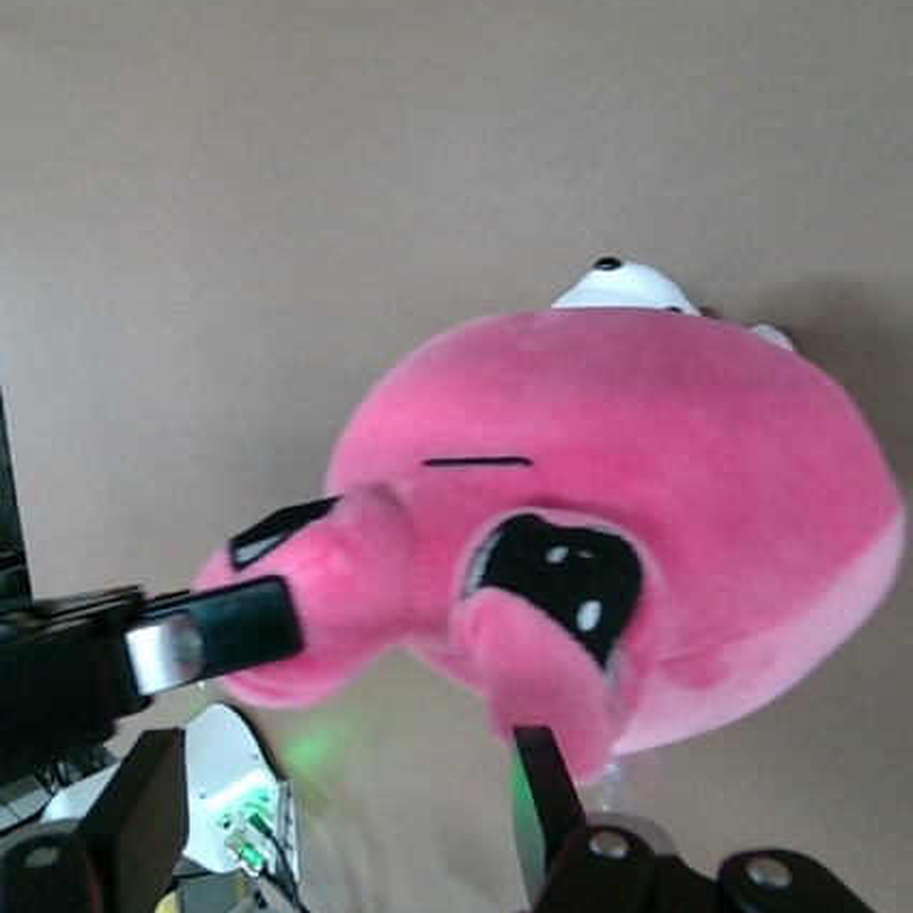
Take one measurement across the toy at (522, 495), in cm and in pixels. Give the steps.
True size ≈ 12.1 cm
Edge pixels: (453, 331), (630, 752)
Apparent size = √((630 - 453)² + (752 - 331)²) = 457 px
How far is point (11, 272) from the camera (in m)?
1.30
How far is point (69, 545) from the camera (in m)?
1.35
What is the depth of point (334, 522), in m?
0.20
